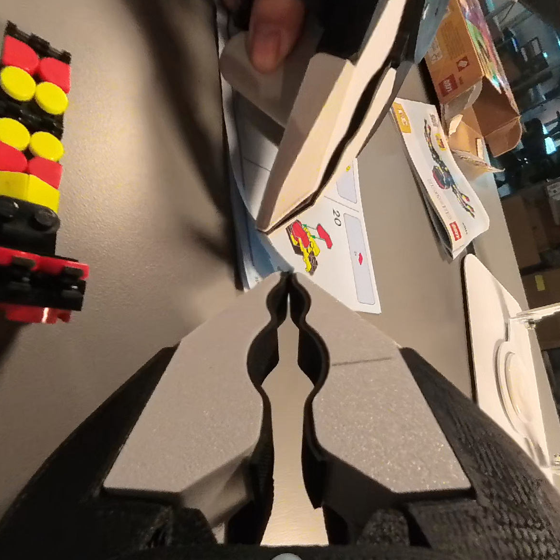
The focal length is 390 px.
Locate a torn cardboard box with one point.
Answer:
(472, 84)

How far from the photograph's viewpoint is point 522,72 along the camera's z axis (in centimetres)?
385.7

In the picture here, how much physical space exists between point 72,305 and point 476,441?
8.3 centimetres

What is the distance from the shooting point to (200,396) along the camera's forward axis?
0.267 ft

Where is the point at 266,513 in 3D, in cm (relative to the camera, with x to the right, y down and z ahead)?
(-0.5, 8.5, 13.4)

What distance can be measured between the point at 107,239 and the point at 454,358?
0.824 ft

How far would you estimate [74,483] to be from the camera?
0.210 feet

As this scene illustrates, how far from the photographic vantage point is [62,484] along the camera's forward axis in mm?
64

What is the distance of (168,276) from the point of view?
0.136 metres

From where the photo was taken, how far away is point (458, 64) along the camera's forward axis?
0.384m

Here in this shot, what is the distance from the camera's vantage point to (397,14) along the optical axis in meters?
0.149

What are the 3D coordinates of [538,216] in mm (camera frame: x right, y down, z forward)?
(1646, -388, 2454)

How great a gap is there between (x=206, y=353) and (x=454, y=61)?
0.415 m

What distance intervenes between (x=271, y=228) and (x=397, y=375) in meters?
0.088

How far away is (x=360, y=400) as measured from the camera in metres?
0.079
